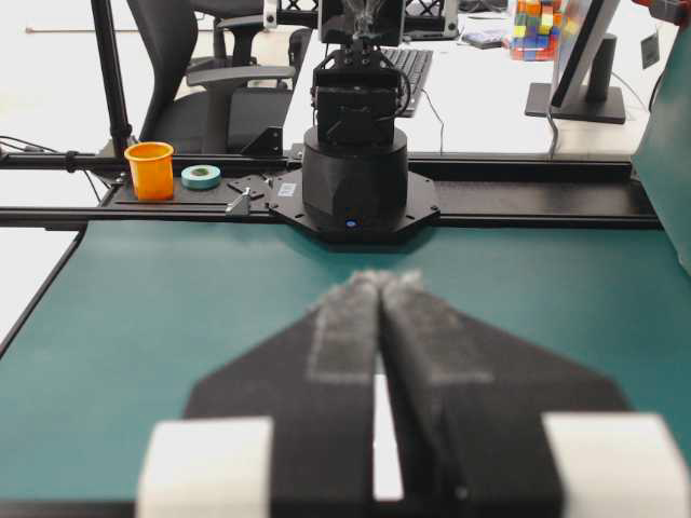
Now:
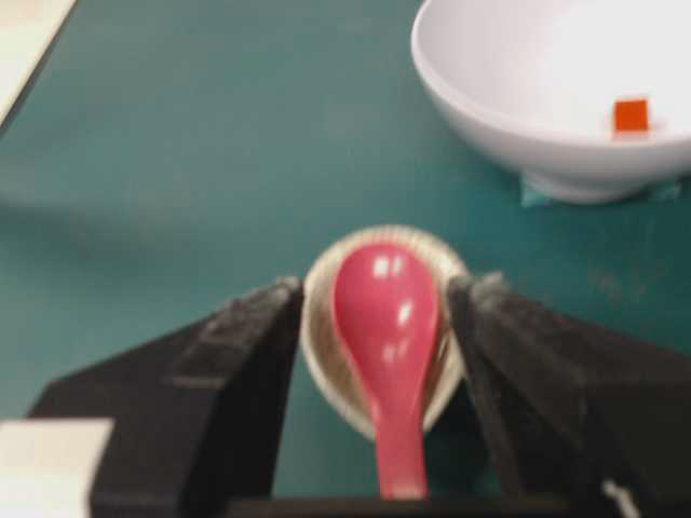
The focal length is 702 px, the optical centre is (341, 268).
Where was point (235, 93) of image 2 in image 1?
[129, 446]
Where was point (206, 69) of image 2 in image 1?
[110, 418]
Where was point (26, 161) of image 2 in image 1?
out of view
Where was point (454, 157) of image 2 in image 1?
out of view
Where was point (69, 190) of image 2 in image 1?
out of view
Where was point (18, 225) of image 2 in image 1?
out of view
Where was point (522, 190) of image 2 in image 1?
out of view
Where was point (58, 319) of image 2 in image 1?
out of view
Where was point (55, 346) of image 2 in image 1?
out of view
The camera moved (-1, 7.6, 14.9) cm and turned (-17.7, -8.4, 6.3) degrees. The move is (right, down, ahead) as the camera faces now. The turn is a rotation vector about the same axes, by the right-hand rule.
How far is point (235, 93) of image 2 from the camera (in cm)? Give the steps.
Match in image 1: (129, 446)
Lens distortion: small
With the camera's turn undone = (129, 446) rotated by (17.7, 8.4, -6.3) degrees = (250, 239)
Disparity in y = 239 − 93 = 146 px
Pixels from centre = 239 − 268 = -29 px
Depth = (focal length × move down − pixels from centre × move ahead) / disparity = (702 × 7.6 − (-29) × 14.9) / 146 = (5335.2 − (-432.1)) / 146 = 5767.3 / 146 = 39.5 cm
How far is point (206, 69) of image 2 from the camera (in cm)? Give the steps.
Match in image 1: (110, 418)
Lens distortion: small
With the camera's turn undone = (110, 418) rotated by (17.7, 8.4, -6.3) degrees = (229, 215)
Disparity in y = 215 − 69 = 146 px
Pixels from centre = 215 − 268 = -53 px
Depth = (focal length × move down − pixels from centre × move ahead) / disparity = (702 × 7.6 − (-53) × 14.9) / 146 = (5335.2 − (-789.7)) / 146 = 6124.9 / 146 = 42.0 cm
